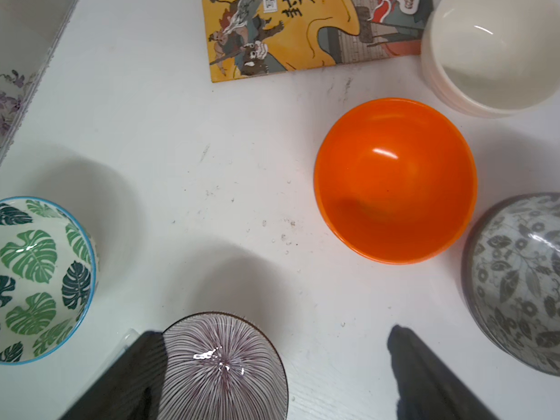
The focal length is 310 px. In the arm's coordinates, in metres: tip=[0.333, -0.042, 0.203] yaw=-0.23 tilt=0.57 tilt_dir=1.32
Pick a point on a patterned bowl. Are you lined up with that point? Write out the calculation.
Patterned bowl: at (557, 269)
Going straight down, the gripper lands at: (276, 248)
Offset right in the image ~ 0.232 m
Offset up in the image ~ -0.010 m
Image right, in the arm's axes = (cos(yaw), sin(yaw)) = (cos(-0.23), sin(-0.23)) = (0.974, -0.228)
Image up, in the arm's axes = (-sin(yaw), cos(yaw)) = (0.228, 0.974)
Move = offset right * image right + offset up * image up = 0.232 * (0.974, -0.228) + (-0.010) * (0.228, 0.974) = (0.224, -0.063) m
Goal = tip + move = (0.333, -0.042) + (0.224, -0.063) = (0.557, -0.105) m
Distance to move = sqrt(0.224**2 + (-0.063)**2) = 0.233 m
Lined up (within 0.02 m)? 0.233 >= 0.02, so no
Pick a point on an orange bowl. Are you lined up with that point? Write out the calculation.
Orange bowl: at (394, 167)
Going straight down, the gripper lands at: (276, 248)
Offset right in the image ~ 0.104 m
Offset up in the image ~ 0.070 m
Image right, in the arm's axes = (cos(yaw), sin(yaw)) = (cos(-0.23), sin(-0.23)) = (0.974, -0.228)
Image up, in the arm's axes = (-sin(yaw), cos(yaw)) = (0.228, 0.974)
Move = offset right * image right + offset up * image up = 0.104 * (0.974, -0.228) + 0.070 * (0.228, 0.974) = (0.117, 0.044) m
Goal = tip + move = (0.333, -0.042) + (0.117, 0.044) = (0.450, 0.002) m
Distance to move = sqrt(0.117**2 + 0.044**2) = 0.125 m
Lined up (within 0.02 m)? 0.125 >= 0.02, so no
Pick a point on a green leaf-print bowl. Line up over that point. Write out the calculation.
Green leaf-print bowl: at (18, 288)
Going straight down, the gripper lands at: (276, 248)
Offset right in the image ~ -0.235 m
Offset up in the image ~ -0.032 m
Image right, in the arm's axes = (cos(yaw), sin(yaw)) = (cos(-0.23), sin(-0.23)) = (0.974, -0.228)
Image up, in the arm's axes = (-sin(yaw), cos(yaw)) = (0.228, 0.974)
Move = offset right * image right + offset up * image up = -0.235 * (0.974, -0.228) + (-0.032) * (0.228, 0.974) = (-0.236, 0.022) m
Goal = tip + move = (0.333, -0.042) + (-0.236, 0.022) = (0.097, -0.020) m
Distance to move = sqrt((-0.236)**2 + 0.022**2) = 0.237 m
Lined up to begin with (within 0.02 m)? 0.237 >= 0.02, so no
